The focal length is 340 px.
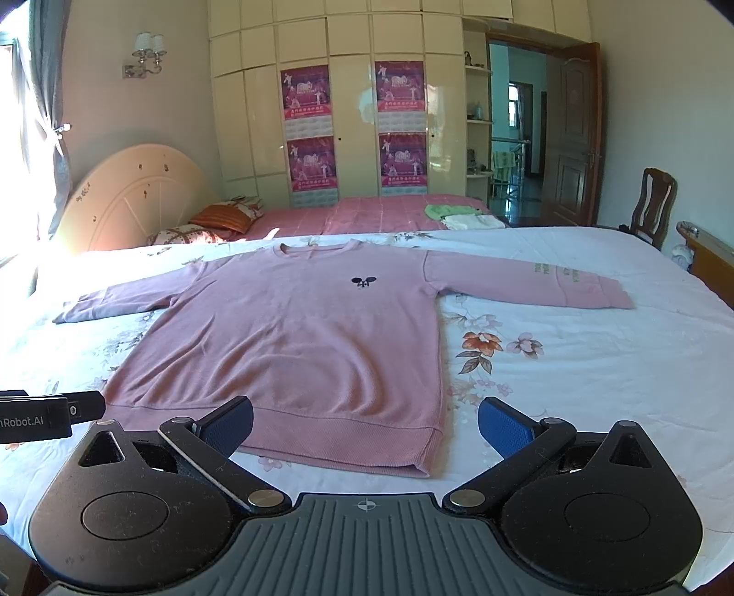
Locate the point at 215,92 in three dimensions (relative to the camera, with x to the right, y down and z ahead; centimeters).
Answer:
(-120.6, -178.8, 207.7)

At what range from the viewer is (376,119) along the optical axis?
2313mm

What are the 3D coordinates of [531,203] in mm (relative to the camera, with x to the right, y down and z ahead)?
(2051, -1442, 3785)

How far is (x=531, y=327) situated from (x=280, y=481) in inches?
15.13

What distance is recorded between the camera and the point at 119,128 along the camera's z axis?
119.2 cm

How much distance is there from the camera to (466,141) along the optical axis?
95.71 inches

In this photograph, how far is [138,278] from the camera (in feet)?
2.27

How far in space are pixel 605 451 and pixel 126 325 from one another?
2.256 feet

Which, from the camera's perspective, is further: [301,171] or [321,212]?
[301,171]

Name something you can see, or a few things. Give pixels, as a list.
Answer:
- wooden chair (653, 206)

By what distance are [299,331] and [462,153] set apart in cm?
256.8

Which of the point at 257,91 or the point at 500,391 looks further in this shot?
the point at 257,91

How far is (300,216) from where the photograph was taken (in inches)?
81.22

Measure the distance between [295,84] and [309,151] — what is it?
1.888 ft

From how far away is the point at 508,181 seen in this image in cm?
380.6

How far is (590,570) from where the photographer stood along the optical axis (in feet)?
0.10

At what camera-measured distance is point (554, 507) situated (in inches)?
1.91

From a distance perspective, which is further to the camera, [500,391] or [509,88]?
[509,88]
